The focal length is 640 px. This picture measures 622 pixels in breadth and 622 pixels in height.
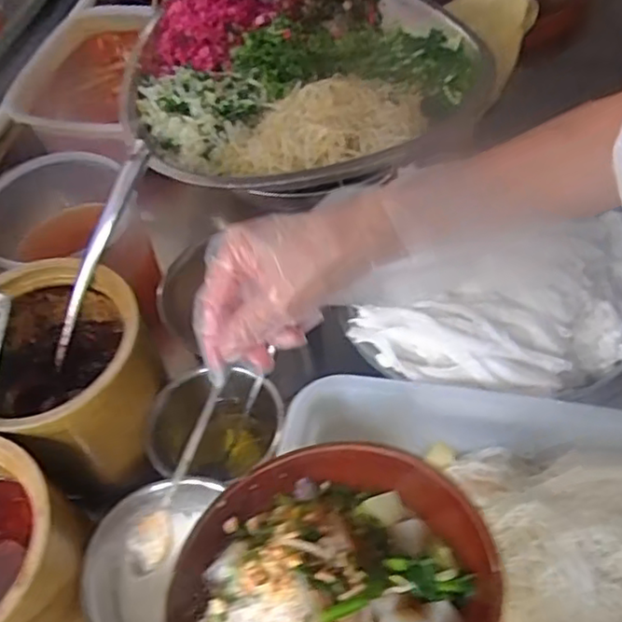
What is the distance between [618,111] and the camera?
1.335 feet

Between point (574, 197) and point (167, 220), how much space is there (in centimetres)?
61.5

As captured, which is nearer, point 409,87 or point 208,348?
point 208,348

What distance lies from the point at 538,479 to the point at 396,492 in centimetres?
15.6

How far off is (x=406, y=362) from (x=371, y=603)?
238 millimetres

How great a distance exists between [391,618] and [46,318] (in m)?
0.43

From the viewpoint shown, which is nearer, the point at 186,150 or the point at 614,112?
the point at 614,112

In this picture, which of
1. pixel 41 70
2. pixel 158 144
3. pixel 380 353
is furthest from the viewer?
pixel 41 70

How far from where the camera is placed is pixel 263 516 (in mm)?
413

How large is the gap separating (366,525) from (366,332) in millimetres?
202

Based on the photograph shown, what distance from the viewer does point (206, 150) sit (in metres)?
0.69

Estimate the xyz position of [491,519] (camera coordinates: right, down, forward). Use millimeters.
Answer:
(141, 163, 496)

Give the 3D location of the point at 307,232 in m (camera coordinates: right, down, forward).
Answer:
(-0.002, -0.046, 0.382)

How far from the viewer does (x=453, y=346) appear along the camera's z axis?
535 millimetres

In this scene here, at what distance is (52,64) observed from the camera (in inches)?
36.28

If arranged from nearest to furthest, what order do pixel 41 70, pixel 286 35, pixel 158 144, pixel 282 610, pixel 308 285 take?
pixel 282 610, pixel 308 285, pixel 158 144, pixel 286 35, pixel 41 70

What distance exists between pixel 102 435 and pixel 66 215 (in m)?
0.25

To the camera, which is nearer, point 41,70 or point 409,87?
point 409,87

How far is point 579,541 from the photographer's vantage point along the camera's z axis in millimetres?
437

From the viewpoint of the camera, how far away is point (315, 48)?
2.532ft

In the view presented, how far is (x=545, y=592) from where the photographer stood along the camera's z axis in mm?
423

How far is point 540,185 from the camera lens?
39.8 cm

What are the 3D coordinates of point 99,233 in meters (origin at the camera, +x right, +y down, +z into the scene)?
(-0.179, -0.065, 0.547)
